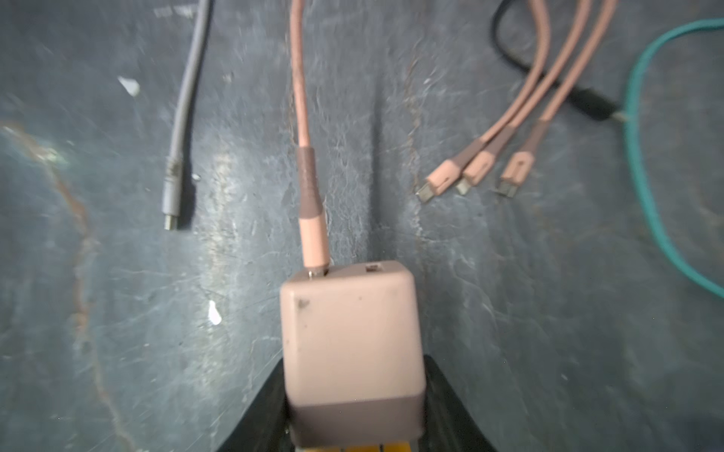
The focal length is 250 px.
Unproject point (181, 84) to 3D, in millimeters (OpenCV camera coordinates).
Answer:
(-88, -67, 129)

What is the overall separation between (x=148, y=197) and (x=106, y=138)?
0.036 metres

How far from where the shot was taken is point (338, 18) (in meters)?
0.130

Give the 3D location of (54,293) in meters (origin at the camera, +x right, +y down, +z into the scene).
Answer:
(-0.150, 0.033, 0.126)

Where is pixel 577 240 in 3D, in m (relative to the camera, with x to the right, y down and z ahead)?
(0.112, 0.008, 0.126)

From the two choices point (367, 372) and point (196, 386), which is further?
point (196, 386)

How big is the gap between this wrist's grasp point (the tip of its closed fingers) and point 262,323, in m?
0.054

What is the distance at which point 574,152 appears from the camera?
0.127 meters

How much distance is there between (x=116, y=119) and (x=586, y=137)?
0.783 feet

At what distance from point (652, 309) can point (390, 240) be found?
0.133 metres

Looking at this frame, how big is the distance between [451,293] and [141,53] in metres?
0.195

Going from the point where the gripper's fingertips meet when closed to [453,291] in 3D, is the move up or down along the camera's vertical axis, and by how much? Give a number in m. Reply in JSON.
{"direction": "up", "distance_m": 0.019}

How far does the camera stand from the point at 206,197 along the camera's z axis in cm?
12.7

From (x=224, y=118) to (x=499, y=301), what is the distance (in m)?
0.163

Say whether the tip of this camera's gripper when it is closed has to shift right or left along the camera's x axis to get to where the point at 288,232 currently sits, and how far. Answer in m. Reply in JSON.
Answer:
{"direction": "left", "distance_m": 0.032}

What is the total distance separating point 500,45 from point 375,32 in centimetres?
6.3

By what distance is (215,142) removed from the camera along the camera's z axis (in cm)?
12.8

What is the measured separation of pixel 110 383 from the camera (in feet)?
0.410

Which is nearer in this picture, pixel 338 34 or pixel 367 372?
pixel 367 372

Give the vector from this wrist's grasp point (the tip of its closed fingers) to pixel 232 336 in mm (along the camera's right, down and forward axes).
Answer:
(-59, 2, 31)

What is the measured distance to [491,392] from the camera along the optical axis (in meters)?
0.124

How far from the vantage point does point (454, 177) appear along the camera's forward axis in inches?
4.79

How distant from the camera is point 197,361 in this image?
0.410 ft

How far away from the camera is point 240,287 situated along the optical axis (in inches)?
4.96
